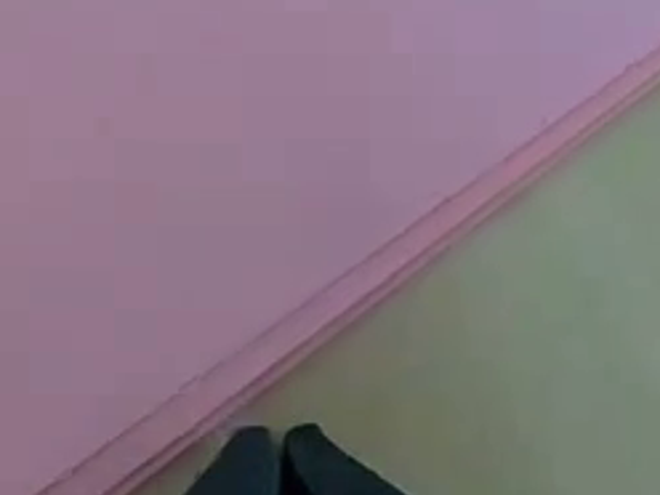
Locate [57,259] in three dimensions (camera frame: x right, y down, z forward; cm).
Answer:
(-3.9, 0.2, 11.9)

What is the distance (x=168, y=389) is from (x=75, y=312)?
0.68 inches

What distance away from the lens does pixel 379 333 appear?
0.12m

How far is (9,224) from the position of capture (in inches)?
4.69

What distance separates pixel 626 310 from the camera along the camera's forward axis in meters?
0.12

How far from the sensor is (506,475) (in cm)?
11.1

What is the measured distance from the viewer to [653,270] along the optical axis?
0.12 metres

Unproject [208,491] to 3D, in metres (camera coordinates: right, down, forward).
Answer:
(-0.012, 0.024, 0.082)

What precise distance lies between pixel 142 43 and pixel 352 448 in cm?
6.5

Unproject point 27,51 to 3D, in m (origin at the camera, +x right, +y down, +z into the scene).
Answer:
(-0.044, -0.029, 0.124)

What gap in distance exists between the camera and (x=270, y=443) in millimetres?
98

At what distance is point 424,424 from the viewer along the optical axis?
0.369 feet

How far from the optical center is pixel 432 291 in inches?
4.66

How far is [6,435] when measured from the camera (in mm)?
113

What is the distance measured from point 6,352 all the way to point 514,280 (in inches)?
2.73

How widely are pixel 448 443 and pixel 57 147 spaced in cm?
6.8
